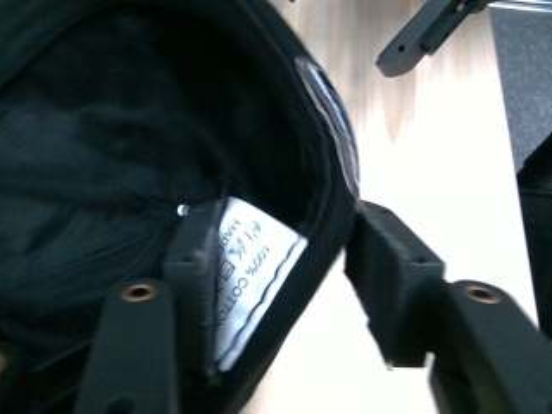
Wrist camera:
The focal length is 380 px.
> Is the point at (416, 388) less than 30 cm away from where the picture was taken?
yep
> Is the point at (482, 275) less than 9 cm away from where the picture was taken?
nope
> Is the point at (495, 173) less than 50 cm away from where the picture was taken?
yep
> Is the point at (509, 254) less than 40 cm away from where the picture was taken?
yep
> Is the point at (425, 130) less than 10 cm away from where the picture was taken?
nope
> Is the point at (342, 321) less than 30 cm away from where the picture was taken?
yep
